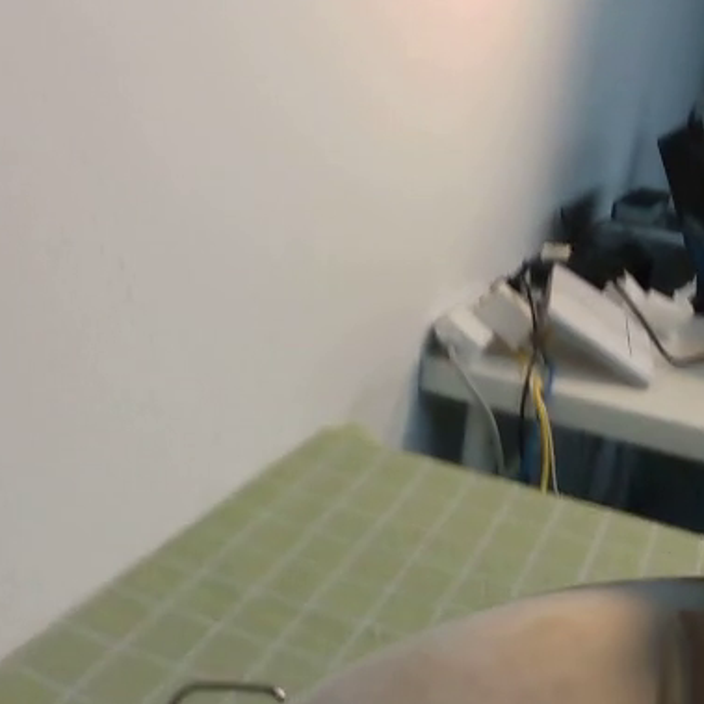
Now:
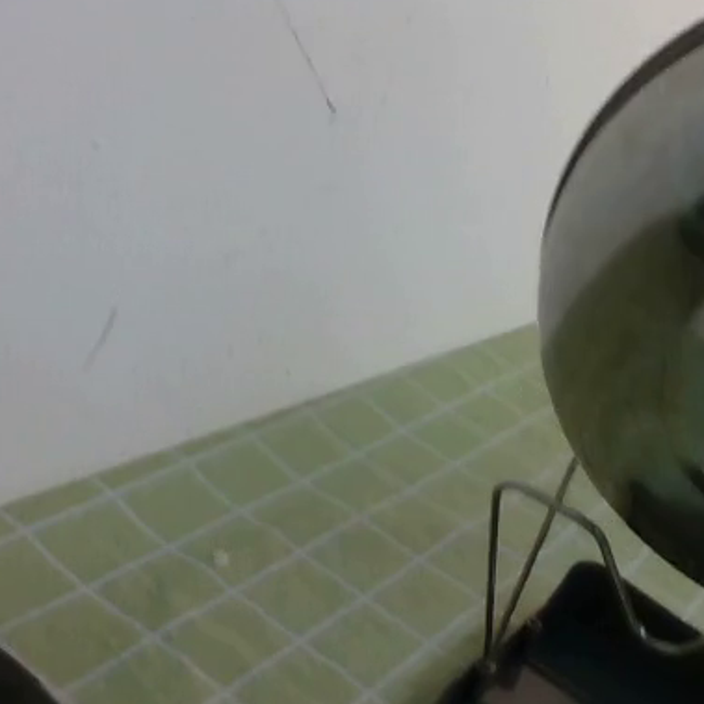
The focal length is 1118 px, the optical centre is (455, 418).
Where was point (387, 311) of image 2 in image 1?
[37, 568]
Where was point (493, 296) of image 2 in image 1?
[165, 508]
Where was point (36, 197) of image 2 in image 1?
out of view
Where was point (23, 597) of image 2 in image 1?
out of view
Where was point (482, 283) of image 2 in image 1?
[146, 501]
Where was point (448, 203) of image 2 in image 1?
[72, 442]
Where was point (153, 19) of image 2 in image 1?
out of view
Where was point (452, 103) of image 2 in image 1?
[37, 349]
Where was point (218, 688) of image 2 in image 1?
out of view
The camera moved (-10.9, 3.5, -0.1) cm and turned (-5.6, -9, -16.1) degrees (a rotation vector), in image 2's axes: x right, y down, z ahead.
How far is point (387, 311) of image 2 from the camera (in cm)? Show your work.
Match in image 1: (37, 568)
Lens distortion: small
Corrected for the turn = (37, 568) rotated by (5.6, 9, 16.1) degrees = (218, 363)
Disparity in x = 218 − 387 = -169 px
Pixels from centre = 218 − 455 = -237 px
Depth = (focal length × move right − pixels from centre × move ahead) / disparity = (1118 × (-10.9) − (-237) × (-0.1)) / (-169) = (-12186.2 − 23.7) / (-169) = -12209.9 / (-169) = 72.2 cm
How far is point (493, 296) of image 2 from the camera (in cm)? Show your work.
Match in image 1: (165, 508)
Lens distortion: small
Corrected for the turn = (165, 508) rotated by (5.6, 9, 16.1) degrees = (346, 341)
Disparity in x = 346 − 493 = -147 px
Pixels from centre = 346 − 455 = -109 px
Depth = (focal length × move right − pixels from centre × move ahead) / disparity = (1118 × (-10.9) − (-109) × (-0.1)) / (-147) = (-12186.2 − 10.9) / (-147) = -12197.1 / (-147) = 83.0 cm
